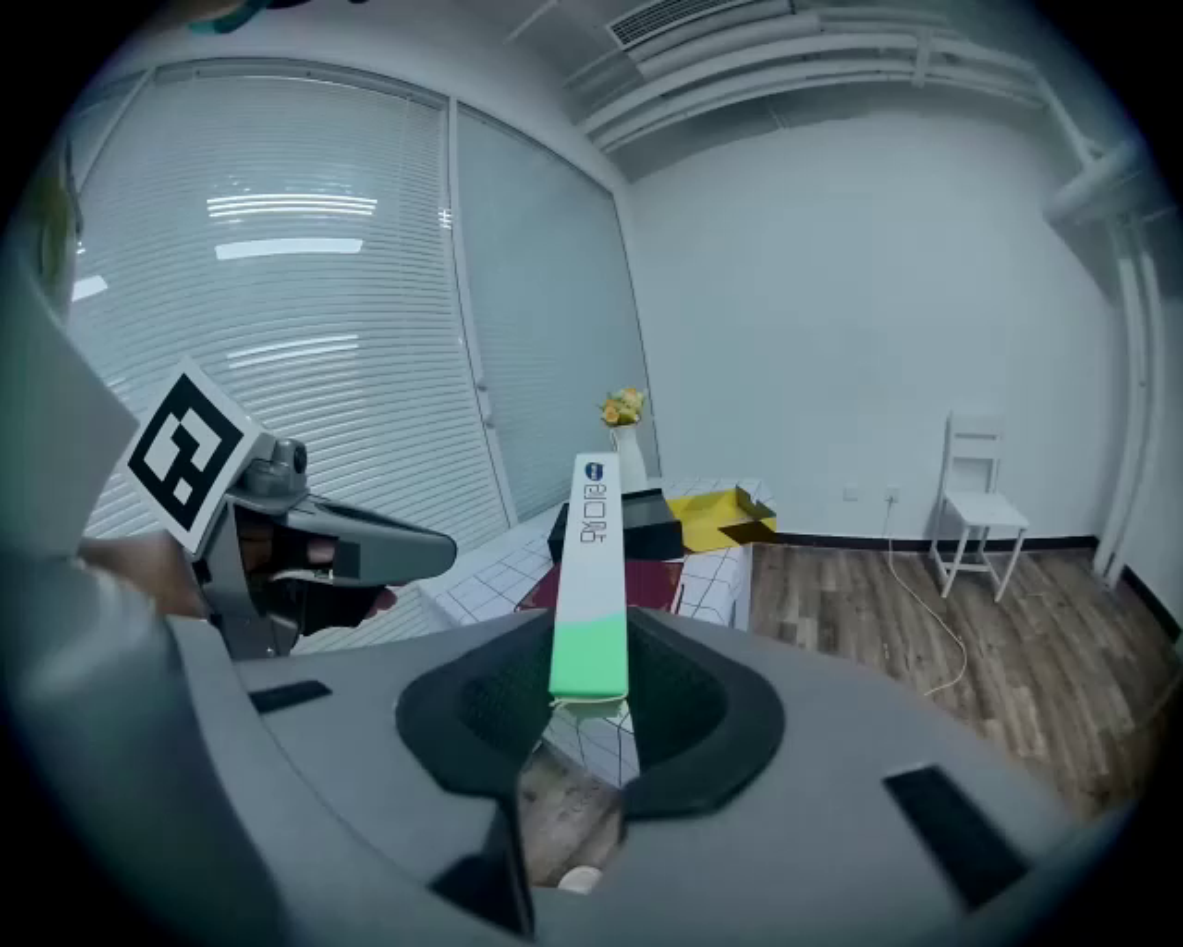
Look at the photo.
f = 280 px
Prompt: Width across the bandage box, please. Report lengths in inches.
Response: 0.9 inches.

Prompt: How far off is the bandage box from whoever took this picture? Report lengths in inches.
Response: 3.8 inches.

